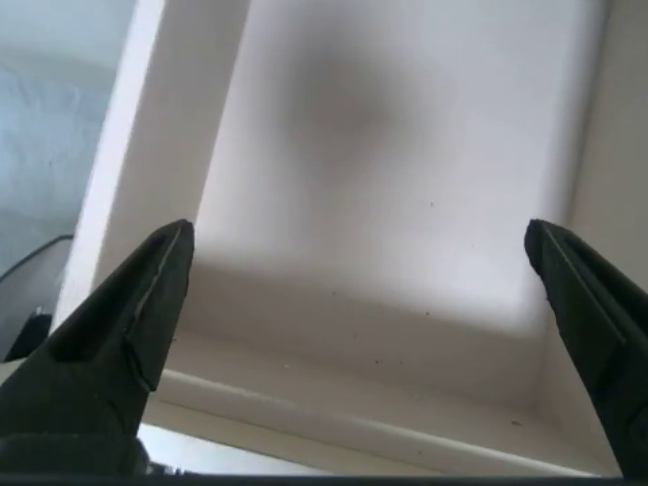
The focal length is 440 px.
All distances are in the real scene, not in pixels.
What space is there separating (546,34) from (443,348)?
296 millimetres

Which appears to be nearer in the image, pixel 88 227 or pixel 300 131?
pixel 88 227

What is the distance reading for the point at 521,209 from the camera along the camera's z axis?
393 millimetres

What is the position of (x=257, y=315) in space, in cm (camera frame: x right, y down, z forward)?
(-6.0, 6.4, 39.6)

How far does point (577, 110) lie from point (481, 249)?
0.15 metres

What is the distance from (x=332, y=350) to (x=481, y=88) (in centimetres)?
27.2

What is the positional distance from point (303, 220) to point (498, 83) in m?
0.22

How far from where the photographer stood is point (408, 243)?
15.54 inches

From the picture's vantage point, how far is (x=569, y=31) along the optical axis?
389 mm

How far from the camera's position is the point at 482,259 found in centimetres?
38.9

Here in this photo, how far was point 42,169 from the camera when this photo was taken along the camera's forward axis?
81.1 centimetres

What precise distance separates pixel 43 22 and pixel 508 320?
526mm

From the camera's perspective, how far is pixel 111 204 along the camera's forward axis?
291 mm

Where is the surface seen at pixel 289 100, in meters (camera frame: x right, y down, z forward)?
(-0.032, -0.133, 0.414)

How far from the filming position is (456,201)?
1.302 feet

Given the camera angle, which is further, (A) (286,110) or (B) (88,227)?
(A) (286,110)

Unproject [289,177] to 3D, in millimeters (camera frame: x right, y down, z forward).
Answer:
(-32, -60, 407)

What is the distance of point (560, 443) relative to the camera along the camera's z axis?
0.939 ft

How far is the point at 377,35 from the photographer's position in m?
0.41

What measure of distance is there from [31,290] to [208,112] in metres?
0.37

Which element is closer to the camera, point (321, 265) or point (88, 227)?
point (88, 227)
